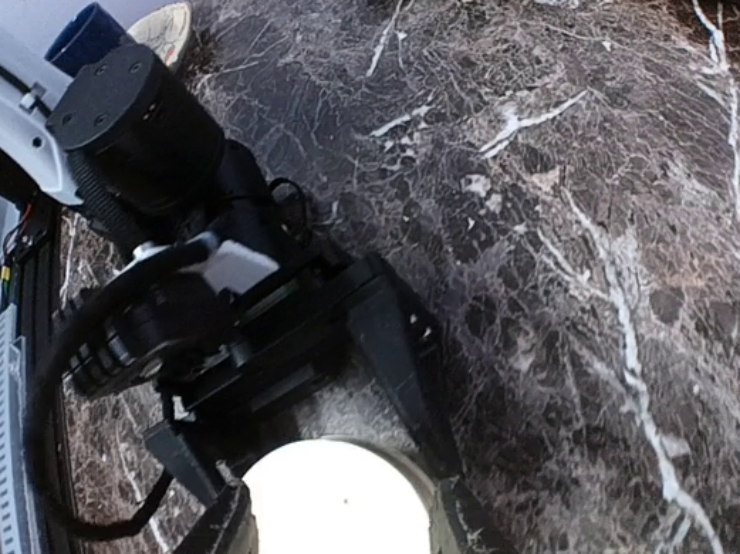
what's the real distance the bright lid at [341, 517] to the spot at [619, 289]
Answer: around 14.6 cm
Is the spot at [443, 246] less than 10 cm from the camera? True or false?
Answer: false
Which is farther from the spot the photo was taken from, the bright lid at [341, 517] or the spot at [568, 306]?
Answer: the spot at [568, 306]
Which one's nearer, the spot at [619, 289] or the spot at [227, 311]?
Answer: the spot at [227, 311]
Using depth, how far is the spot at [61, 46] from the spot at [31, 67]?
Answer: around 32.4 cm
Given the spot at [61, 46] and the spot at [29, 168], return the one closer to the camera.
Answer: the spot at [29, 168]
